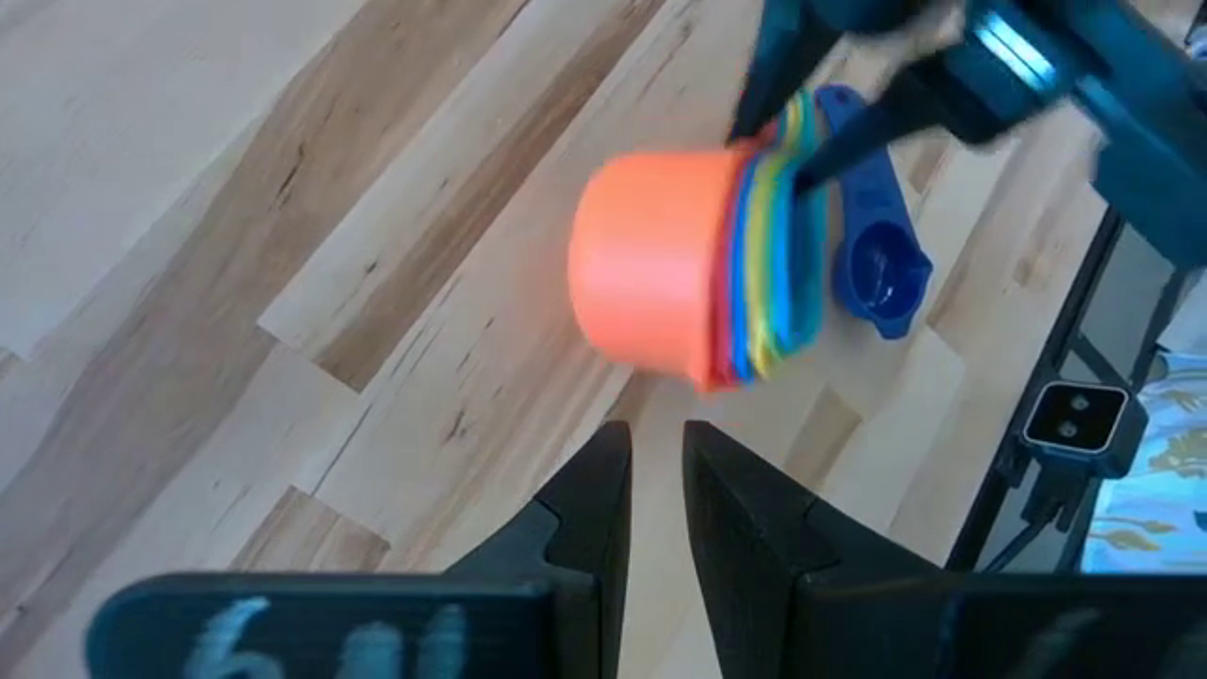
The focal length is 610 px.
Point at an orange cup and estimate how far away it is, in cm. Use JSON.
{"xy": [651, 219], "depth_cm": 19.3}
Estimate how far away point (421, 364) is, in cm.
23.9
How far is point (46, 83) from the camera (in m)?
0.195
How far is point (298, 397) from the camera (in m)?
0.222
